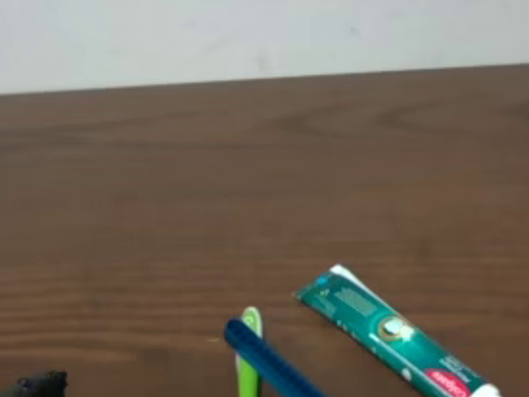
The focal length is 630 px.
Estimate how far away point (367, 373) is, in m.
0.303
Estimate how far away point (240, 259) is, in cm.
38.1
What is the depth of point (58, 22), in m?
0.572
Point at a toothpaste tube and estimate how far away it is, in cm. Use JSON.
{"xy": [340, 298], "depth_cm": 32.7}
